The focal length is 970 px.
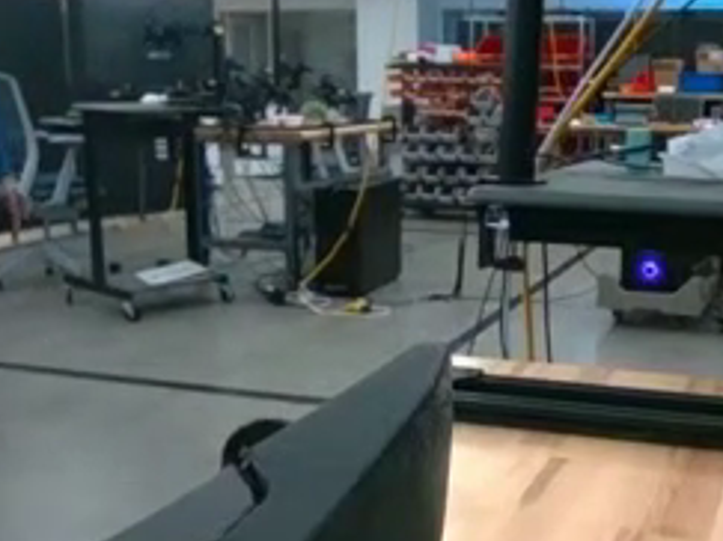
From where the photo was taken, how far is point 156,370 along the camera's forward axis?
3.472 meters

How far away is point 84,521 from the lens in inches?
95.43

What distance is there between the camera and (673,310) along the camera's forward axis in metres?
3.590

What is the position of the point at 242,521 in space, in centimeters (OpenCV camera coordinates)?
(-0.8, 1.7, 6.9)

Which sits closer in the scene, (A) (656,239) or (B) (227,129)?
(A) (656,239)

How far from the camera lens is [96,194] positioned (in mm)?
4242

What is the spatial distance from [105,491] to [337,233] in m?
1.749

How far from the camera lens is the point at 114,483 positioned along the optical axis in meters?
2.614

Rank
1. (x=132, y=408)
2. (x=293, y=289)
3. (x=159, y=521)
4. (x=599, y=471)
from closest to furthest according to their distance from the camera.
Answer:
(x=159, y=521) → (x=599, y=471) → (x=132, y=408) → (x=293, y=289)

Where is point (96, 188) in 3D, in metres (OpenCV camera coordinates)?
(-1.059, -0.344, 4.235)

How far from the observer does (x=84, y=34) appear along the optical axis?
4351 millimetres

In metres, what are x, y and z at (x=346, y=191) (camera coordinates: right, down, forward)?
(-0.047, -0.326, 4.042)

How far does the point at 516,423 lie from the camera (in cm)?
75.7

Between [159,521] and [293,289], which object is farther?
[293,289]

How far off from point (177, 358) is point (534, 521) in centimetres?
310.0

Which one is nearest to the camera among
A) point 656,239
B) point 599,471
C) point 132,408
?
point 599,471

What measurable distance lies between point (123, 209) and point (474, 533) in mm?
3901

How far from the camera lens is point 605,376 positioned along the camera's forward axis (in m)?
0.829

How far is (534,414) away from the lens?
29.60 inches

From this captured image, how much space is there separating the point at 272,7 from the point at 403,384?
5.300 meters

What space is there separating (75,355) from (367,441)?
3749 millimetres

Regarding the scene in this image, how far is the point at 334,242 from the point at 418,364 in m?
3.992
